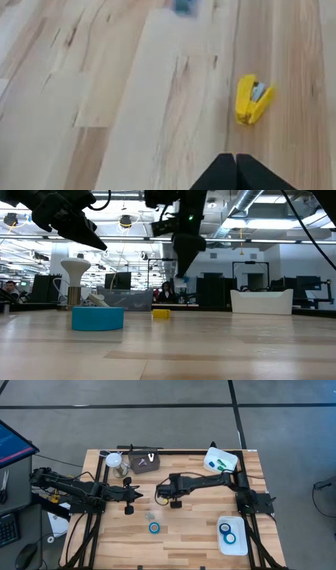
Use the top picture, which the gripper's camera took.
Input: Tell me the distance between the camera and the small yellow stapler located at (253,102).
a: 73.0 cm
b: 28.2 cm
c: 45.4 cm
Output: b: 28.2 cm
Input: Compute the depth of point (220,123) in camera coordinates.
a: 18.2 cm
b: 29.4 cm
c: 47.7 cm
Output: b: 29.4 cm
Input: Point (255,78) — depth?
a: 137.7 cm
b: 65.6 cm
c: 31.2 cm
Output: c: 31.2 cm
Input: Checking: how far is point (17,131) from my camera right now?
a: 21.4 cm
b: 8.1 cm
c: 34.7 cm
d: 13.2 cm
Output: c: 34.7 cm
Input: Tell me if point (140,123) is nearer to the camera than 16 cm.
a: Yes
b: No
Output: b: No
Input: What's the depth to point (171,118)?
a: 16.9 cm
b: 31.0 cm
Output: b: 31.0 cm
Input: How far does the small yellow stapler located at (253,102) sit from point (151,23)?
a: 26.7 cm
b: 15.8 cm
Output: b: 15.8 cm
Input: Estimate depth: point (151,23).
a: 12.1 cm
b: 21.8 cm
c: 6.8 cm
d: 39.0 cm
Output: d: 39.0 cm
